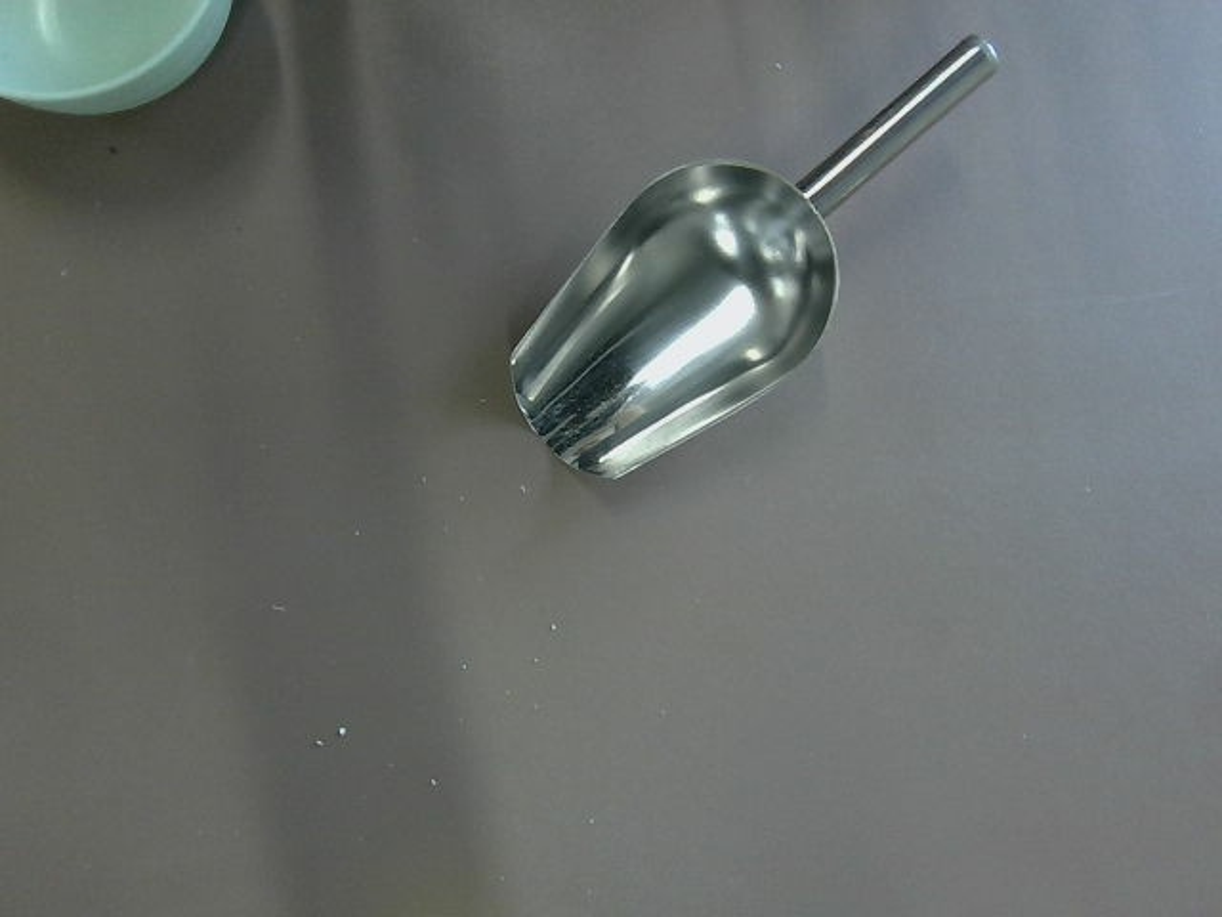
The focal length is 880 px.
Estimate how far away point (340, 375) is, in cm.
39.2
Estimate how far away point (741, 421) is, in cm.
40.0
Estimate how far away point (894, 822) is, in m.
0.397
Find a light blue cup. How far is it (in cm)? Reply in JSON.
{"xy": [73, 56], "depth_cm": 38.0}
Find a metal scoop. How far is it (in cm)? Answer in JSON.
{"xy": [701, 297], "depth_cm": 37.3}
